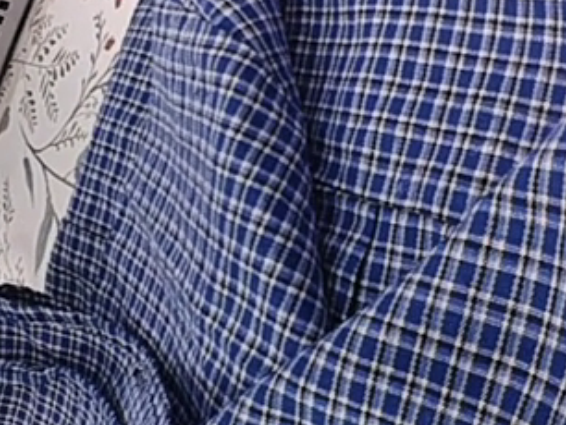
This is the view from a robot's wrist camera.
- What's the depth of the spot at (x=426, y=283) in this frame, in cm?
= 11.3
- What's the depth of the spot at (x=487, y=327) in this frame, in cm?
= 10.4
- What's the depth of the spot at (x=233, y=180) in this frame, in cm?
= 14.7
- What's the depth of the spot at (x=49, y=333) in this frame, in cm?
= 20.6
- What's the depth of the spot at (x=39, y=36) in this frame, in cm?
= 36.1
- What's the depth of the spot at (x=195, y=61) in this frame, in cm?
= 16.2
